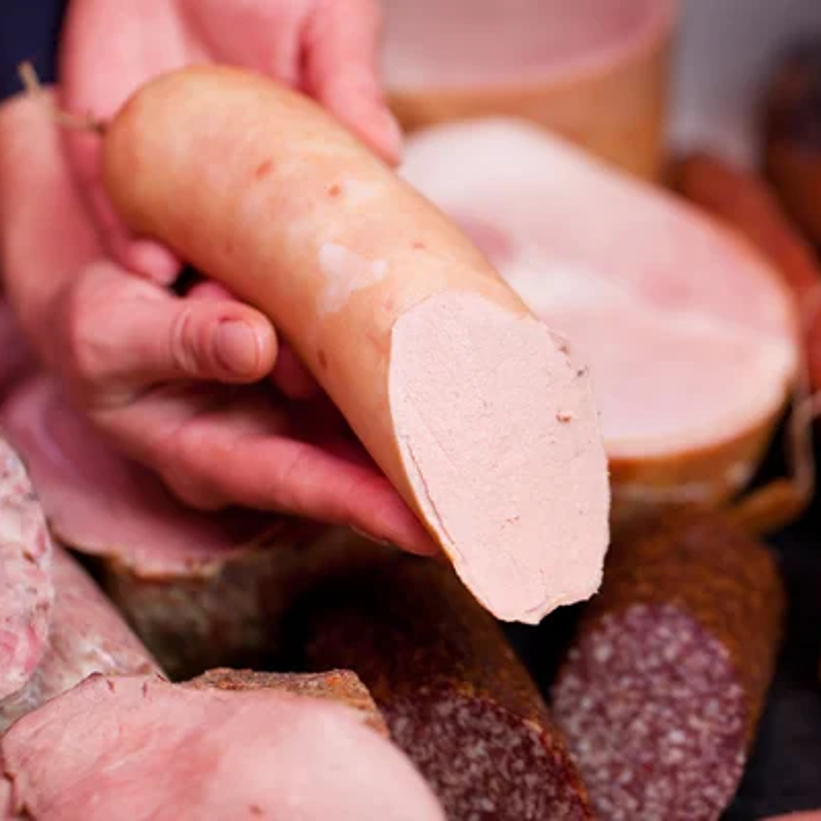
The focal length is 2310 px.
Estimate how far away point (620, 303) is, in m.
0.744
